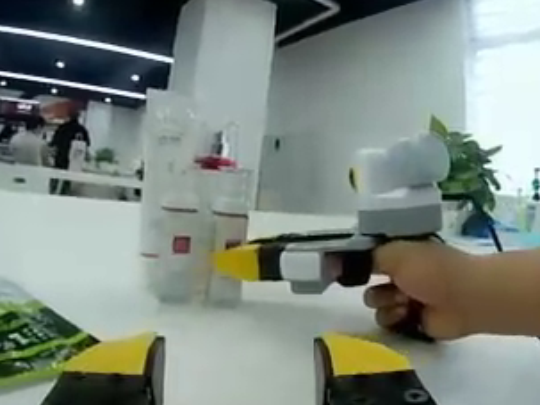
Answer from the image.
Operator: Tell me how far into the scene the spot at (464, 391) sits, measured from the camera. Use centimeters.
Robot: 18cm
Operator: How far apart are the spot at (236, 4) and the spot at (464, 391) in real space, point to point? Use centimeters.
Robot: 320cm
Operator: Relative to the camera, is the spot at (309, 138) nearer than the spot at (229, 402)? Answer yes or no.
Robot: No
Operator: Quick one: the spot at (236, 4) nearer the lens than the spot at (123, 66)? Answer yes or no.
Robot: Yes
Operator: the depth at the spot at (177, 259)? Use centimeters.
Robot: 31cm
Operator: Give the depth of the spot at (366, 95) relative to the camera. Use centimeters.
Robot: 294cm
